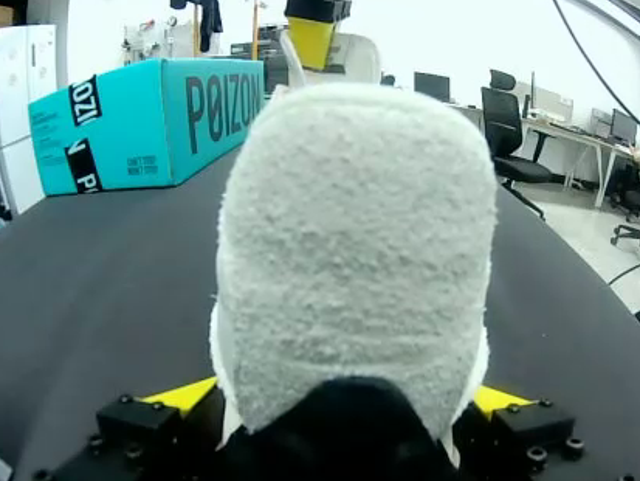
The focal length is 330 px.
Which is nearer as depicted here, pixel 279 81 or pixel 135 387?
pixel 135 387

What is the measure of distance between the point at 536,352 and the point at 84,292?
0.290m

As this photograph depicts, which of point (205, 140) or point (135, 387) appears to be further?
point (205, 140)

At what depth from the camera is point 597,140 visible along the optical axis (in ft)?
7.769

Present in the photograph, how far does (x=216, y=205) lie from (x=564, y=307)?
0.312m

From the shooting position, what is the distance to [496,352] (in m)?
0.145

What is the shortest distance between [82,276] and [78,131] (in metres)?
0.262

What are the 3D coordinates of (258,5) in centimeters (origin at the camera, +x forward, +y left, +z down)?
(187.7, 45.6, -170.1)

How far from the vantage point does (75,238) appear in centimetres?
25.9

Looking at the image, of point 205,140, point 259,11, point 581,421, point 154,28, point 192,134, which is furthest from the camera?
point 154,28

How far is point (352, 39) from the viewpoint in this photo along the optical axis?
0.171 metres

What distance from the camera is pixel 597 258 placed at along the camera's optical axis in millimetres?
1629

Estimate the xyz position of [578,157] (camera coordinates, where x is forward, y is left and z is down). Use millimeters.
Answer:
(2855, -2998, -1063)

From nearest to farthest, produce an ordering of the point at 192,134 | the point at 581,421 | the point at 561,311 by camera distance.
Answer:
the point at 581,421
the point at 561,311
the point at 192,134

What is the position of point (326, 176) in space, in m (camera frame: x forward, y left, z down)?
(0.049, -0.001, -0.010)

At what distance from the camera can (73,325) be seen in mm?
156

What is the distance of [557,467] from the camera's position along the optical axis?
0.142ft

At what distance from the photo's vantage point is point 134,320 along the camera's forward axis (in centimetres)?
16.4

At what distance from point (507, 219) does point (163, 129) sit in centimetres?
38.8

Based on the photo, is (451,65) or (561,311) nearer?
(561,311)

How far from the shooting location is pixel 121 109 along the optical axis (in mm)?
318

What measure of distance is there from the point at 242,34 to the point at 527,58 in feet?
9.094

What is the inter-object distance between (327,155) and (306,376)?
38 millimetres
